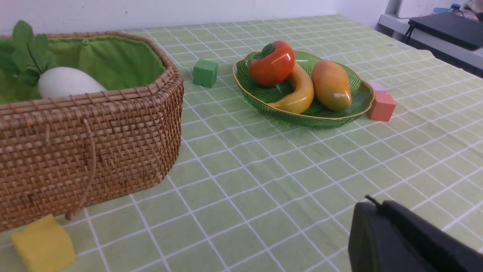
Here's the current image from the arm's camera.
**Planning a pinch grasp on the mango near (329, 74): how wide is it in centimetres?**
Roughly 5.9 centimetres.

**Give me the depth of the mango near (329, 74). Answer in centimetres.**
Roughly 57.5 centimetres.

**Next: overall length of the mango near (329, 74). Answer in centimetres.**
Roughly 9.3 centimetres.

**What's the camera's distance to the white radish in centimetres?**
Roughly 35.8 centimetres.

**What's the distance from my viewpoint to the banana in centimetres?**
Roughly 55.0 centimetres.

